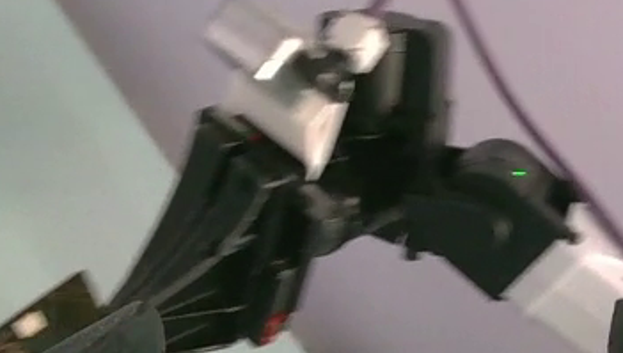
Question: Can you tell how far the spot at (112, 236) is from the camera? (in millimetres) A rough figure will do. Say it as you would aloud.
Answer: Seven hundred twenty millimetres.

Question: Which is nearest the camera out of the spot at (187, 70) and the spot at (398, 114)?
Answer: The spot at (398, 114).

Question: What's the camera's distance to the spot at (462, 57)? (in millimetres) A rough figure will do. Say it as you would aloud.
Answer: Seven hundred thirty-nine millimetres.

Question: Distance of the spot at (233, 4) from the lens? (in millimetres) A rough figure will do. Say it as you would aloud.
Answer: Three hundred thirty millimetres.

